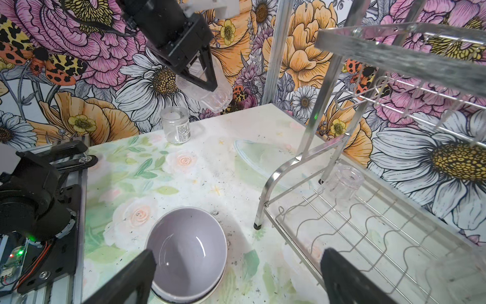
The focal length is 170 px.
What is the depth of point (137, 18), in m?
0.188
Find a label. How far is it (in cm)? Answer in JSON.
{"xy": [183, 130], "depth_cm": 51.9}
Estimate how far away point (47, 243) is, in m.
0.301
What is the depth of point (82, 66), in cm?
45.2
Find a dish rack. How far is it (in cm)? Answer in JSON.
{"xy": [385, 233], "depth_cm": 37.9}
